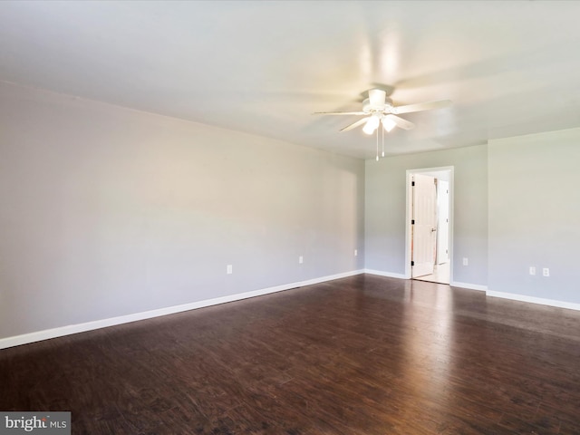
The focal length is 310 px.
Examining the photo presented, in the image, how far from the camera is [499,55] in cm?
226

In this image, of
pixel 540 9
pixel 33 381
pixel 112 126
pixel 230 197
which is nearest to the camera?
pixel 540 9

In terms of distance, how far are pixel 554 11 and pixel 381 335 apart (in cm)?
285

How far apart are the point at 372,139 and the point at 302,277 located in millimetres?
2589

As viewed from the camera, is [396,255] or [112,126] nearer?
[112,126]

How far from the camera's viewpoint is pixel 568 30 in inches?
76.5

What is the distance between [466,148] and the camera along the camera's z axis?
537 centimetres

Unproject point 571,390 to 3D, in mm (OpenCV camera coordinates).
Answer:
(2008, 1232, 2225)

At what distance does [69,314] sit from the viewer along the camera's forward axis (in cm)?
318

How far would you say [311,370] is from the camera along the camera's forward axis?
2.50 meters

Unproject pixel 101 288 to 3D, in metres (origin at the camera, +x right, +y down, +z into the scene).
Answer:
(-2.04, 0.77, 3.36)

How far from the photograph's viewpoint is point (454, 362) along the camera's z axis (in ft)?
8.67

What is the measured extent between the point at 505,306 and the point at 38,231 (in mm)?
5632

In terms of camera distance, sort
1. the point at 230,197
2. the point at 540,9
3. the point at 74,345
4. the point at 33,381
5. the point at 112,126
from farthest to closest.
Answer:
the point at 230,197, the point at 112,126, the point at 74,345, the point at 33,381, the point at 540,9

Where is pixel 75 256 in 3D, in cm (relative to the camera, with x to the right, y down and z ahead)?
(-220, 40, 321)

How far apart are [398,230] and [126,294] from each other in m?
4.91

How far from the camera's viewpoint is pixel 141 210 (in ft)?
12.0

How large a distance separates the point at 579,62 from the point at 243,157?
3.65 metres

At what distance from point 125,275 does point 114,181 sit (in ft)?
3.49

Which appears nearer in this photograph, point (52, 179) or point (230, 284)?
point (52, 179)

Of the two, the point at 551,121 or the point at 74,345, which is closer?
the point at 74,345

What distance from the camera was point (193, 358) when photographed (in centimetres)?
270

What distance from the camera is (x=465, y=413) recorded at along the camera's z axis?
1.95 metres
